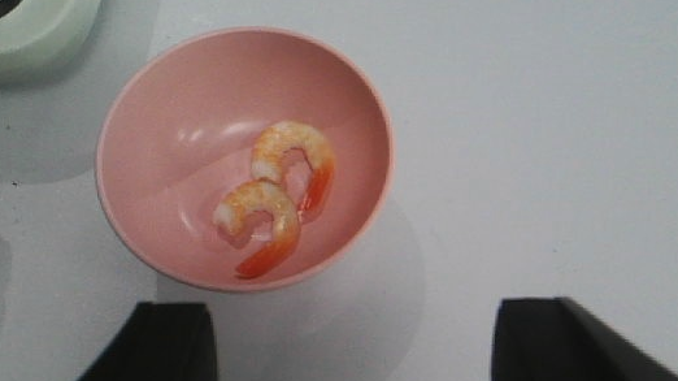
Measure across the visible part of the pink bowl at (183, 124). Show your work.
Actual size ≈ 13.3 cm
Edge pixels: (96, 159), (392, 159)
Size in pixels = 392 − 96 = 296 px
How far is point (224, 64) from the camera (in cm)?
32.7
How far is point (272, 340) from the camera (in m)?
0.316
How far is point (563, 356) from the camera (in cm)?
9.5
